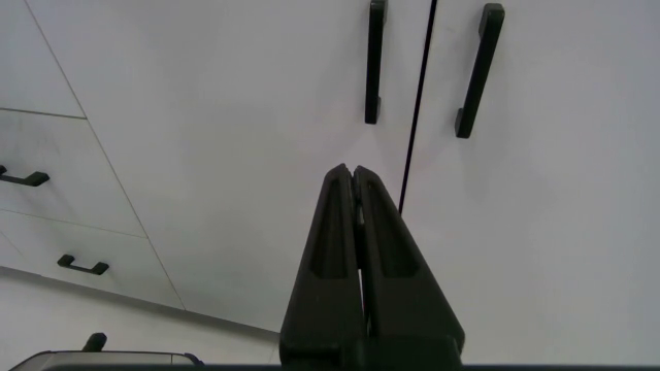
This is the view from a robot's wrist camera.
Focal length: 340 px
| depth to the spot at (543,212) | 13 in |
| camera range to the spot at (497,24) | 9 in |
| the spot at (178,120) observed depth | 14 in |
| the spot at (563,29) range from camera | 9 in |
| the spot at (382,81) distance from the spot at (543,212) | 8 in |
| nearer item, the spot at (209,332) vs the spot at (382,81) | the spot at (382,81) |
